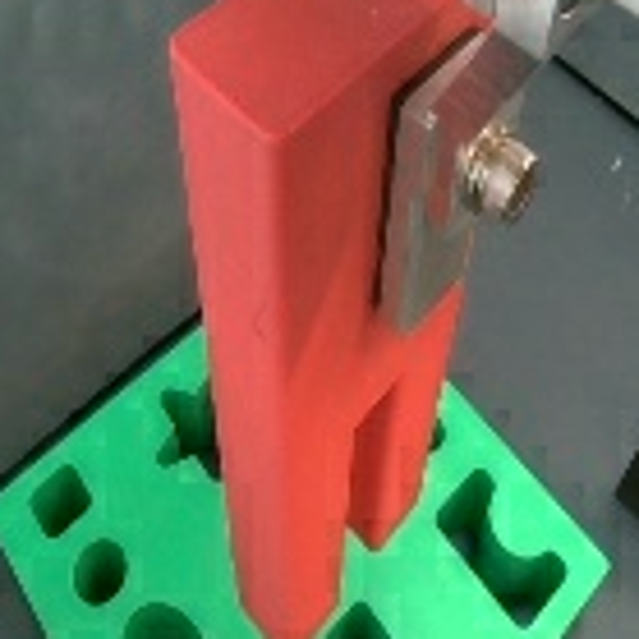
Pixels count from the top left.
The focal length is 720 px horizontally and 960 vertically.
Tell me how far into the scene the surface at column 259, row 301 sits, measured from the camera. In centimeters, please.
~12.4 cm
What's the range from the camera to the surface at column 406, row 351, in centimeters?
~16.9 cm
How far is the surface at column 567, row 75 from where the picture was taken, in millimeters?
~630 mm
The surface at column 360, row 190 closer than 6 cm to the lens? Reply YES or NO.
NO
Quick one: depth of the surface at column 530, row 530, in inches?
~14.5 in
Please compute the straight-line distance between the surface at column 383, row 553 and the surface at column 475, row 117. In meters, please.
~0.272 m
